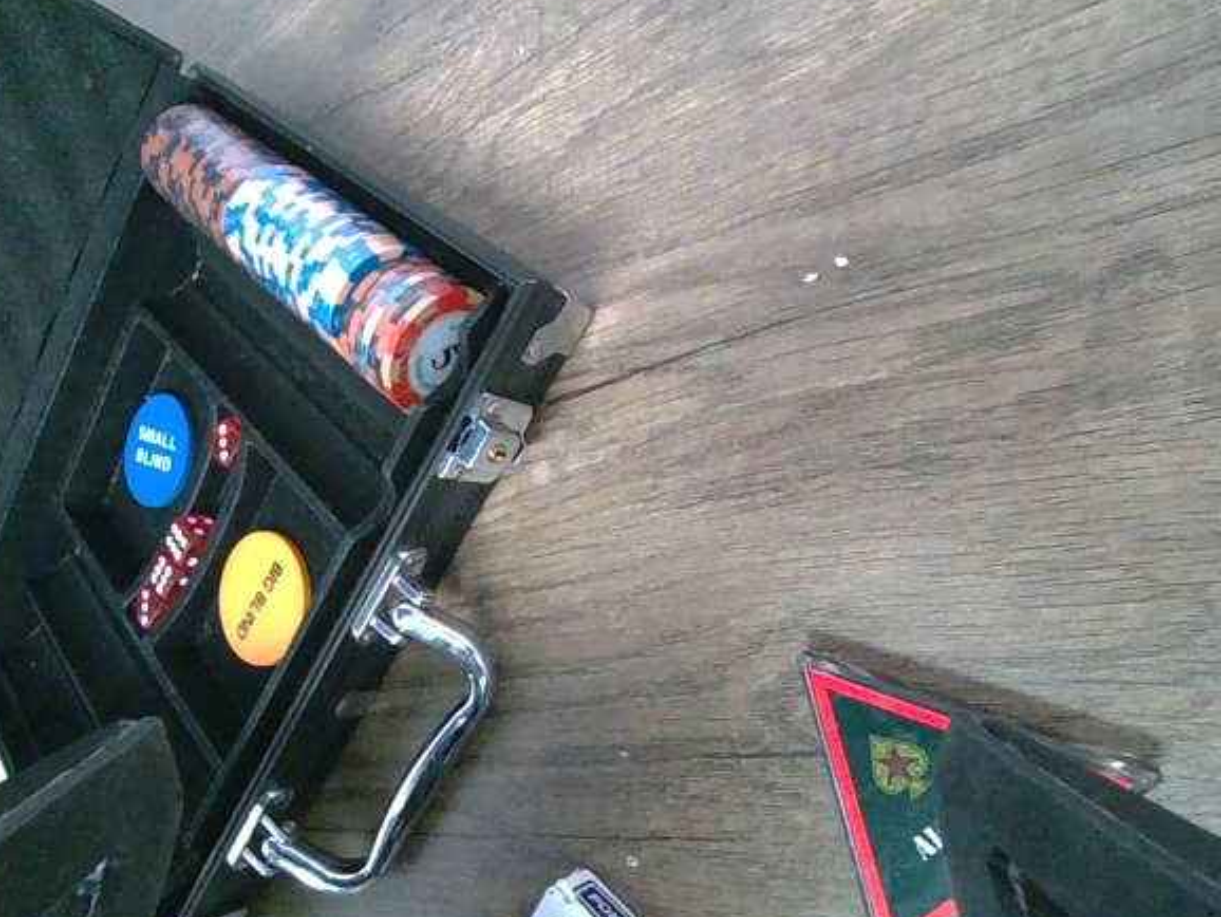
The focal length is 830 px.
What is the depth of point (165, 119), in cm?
30.1
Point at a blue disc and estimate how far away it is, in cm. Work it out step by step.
Location: (157, 453)
Edges: (158, 394), (158, 508)
Span in pixels = 508 - 394 = 114 px
Physical span ≈ 4.8 cm
Distance from the camera = focal length × physical span / span in pixels = 830 × 4.8 / 114 = 34.9 cm
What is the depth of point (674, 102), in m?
0.231
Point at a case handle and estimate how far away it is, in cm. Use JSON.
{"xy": [398, 611], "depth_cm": 23.8}
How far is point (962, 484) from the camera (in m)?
0.180
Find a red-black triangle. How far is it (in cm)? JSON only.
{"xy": [879, 727], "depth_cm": 17.6}
